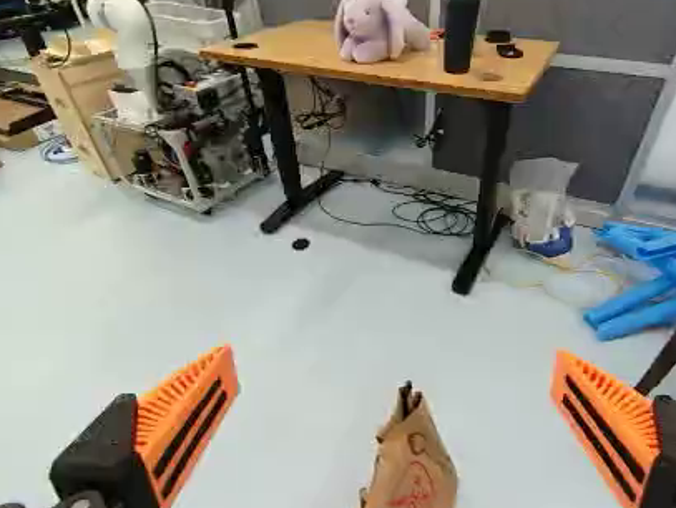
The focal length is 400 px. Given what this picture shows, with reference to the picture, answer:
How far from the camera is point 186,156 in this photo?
1.69m

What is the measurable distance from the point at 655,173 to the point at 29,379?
219.6 centimetres

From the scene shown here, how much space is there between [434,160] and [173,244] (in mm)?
1180

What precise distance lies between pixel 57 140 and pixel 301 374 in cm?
248.8

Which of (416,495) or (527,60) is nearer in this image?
(416,495)

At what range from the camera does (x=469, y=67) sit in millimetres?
1089

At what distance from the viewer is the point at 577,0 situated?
1231mm

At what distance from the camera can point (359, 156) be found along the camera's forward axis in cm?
201.3

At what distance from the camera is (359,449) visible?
97.4 centimetres

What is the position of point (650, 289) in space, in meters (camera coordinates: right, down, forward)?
(1.000, 0.113, 1.138)

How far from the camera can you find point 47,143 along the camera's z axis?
8.929 feet

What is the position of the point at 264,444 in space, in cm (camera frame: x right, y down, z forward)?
(-18.2, 48.2, 102.1)

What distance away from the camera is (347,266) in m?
1.53

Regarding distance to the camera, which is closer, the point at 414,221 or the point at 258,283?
the point at 258,283

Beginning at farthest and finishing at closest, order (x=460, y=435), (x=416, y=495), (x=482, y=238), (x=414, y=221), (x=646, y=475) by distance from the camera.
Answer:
(x=414, y=221) > (x=482, y=238) > (x=460, y=435) > (x=416, y=495) > (x=646, y=475)

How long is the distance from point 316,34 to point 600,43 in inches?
39.66

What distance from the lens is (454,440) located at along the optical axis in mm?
956

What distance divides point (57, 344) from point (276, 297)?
68.1cm

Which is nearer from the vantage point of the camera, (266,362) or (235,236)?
(266,362)

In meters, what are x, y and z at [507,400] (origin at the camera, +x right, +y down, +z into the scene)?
(0.462, 0.405, 1.020)

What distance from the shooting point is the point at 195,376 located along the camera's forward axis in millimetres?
159

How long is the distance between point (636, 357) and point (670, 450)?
127.9cm

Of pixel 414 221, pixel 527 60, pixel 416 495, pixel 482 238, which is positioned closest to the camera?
pixel 416 495
